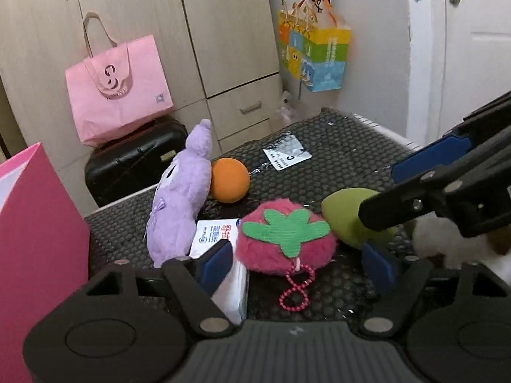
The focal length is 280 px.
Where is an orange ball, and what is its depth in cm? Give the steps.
Pixel: (229, 180)
Endpoints: (229, 203), (231, 158)
Size in the image = √((231 − 229)² + (203 − 158)²) = 45 px
Real size ≈ 4.0 cm
Distance = focal length × real size ÷ size in the image = 280 × 4.0 ÷ 45 = 24.9 cm
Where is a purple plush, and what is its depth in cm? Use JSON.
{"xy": [181, 197], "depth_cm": 19.5}
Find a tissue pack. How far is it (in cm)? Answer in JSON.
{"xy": [235, 284], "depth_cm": 15.9}
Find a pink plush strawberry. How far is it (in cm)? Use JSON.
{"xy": [285, 244], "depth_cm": 16.3}
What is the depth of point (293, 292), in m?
0.17
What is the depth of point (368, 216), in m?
0.13
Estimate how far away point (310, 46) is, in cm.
71.3
